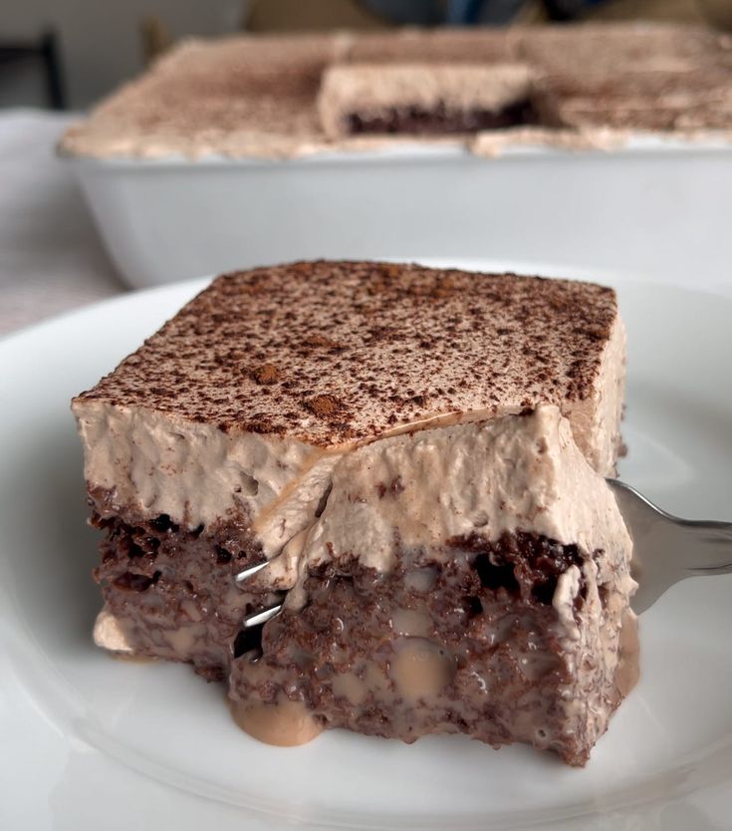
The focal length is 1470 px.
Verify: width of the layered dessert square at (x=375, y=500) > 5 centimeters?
Yep.
